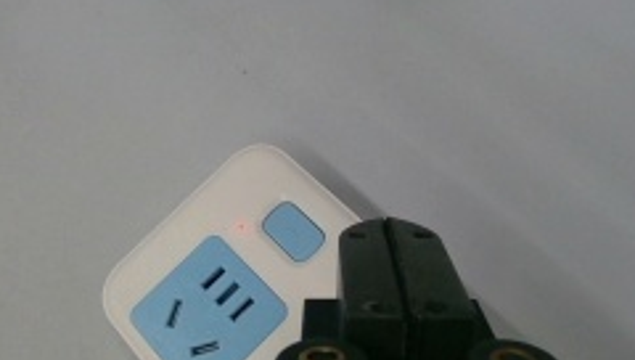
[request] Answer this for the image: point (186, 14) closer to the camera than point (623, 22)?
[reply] no
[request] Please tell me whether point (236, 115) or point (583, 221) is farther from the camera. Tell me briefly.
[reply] Probably point (236, 115).
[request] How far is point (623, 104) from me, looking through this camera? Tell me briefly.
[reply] 187 mm or so.
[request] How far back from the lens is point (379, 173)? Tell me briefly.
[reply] Maybe 194 mm.
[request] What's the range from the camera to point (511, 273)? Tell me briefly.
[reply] Roughly 173 mm.
